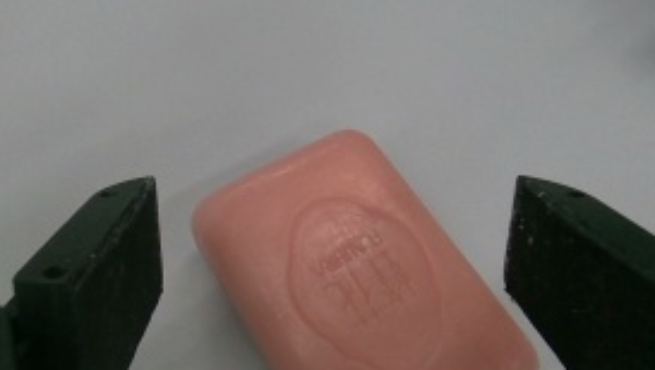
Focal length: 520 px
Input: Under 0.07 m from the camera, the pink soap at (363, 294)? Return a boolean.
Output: false
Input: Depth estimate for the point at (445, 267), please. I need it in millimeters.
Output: 123 mm
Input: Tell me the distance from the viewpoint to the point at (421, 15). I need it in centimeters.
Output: 19.4 cm
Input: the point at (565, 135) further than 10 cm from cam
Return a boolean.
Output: true
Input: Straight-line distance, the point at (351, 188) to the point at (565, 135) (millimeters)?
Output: 90 mm
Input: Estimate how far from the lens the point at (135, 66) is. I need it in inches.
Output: 6.6 in
